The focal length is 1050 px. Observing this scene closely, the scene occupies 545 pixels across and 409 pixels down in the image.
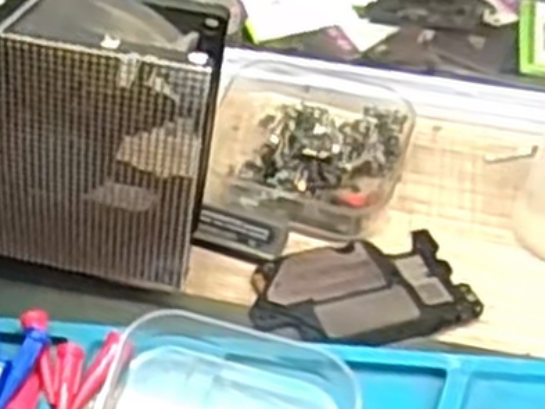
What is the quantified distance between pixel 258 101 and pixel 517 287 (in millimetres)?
106

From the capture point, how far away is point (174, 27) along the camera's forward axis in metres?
0.267

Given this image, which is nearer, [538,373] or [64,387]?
[64,387]

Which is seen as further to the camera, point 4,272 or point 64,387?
point 4,272

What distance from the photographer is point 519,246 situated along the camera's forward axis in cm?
34.5

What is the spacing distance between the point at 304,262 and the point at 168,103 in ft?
0.287

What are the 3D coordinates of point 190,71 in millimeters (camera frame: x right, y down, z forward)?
(-19, -31, 250)

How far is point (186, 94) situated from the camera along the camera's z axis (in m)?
0.253

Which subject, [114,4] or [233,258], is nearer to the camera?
[114,4]

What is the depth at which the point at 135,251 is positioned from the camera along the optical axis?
0.973ft

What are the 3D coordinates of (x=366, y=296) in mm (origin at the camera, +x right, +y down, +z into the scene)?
(27, 27, 317)

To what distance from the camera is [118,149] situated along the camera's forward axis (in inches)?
10.65

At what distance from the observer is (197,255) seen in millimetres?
326

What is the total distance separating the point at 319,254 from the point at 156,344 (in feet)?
0.217

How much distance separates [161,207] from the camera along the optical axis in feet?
0.928

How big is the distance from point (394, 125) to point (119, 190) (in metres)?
0.109

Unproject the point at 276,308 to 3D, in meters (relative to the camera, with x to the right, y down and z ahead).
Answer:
(0.001, 0.030, 0.311)

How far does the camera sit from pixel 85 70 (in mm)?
253

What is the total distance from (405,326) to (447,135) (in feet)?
0.298

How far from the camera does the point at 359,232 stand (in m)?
0.337

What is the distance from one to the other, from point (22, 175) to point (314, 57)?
13.9cm
